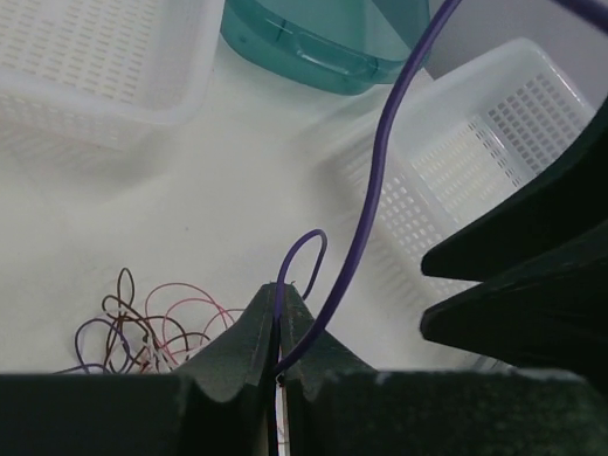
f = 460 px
depth of the spot at pixel column 475, row 299
Give it in mm.
Answer: Maybe 170 millimeters.
what is distance of the spot at pixel column 260, row 94 to the camera
Give it in mm.
Answer: Looks like 491 millimeters.
Give me the direct distance from the spot at pixel column 12, row 329 to the spot at pixel column 150, row 173. Give it in mm.
Answer: Somewhere around 165 millimeters.
